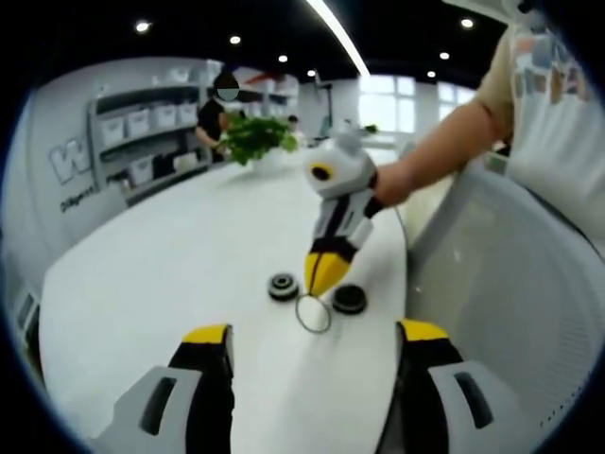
The distance between the camera and the surface at column 388, row 300 comes out to 246 millimeters.
The surface at column 153, row 164 has a depth from the camera of 1653 millimeters.
Seen from the camera, the surface at column 390, row 276 lies further off than the surface at column 325, row 277 by about 85 millimeters.
The surface at column 354, row 311 and the surface at column 351, row 199 sit about 135 millimeters from each other.
The surface at column 354, row 311 appears at a camera distance of 224 millimeters.
